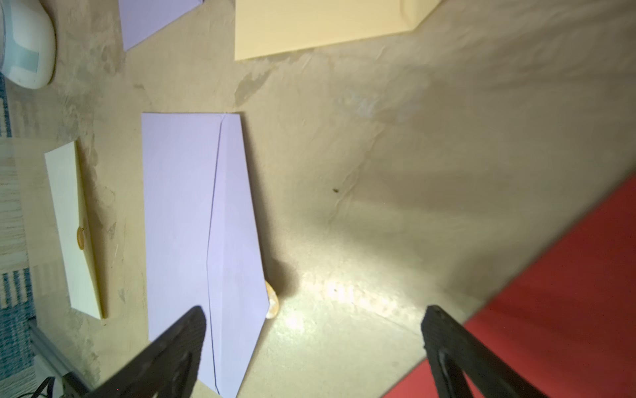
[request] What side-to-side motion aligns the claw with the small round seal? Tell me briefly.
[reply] Maybe 1.2 inches left.
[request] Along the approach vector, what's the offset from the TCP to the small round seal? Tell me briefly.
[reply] Approx. 1.9 inches.
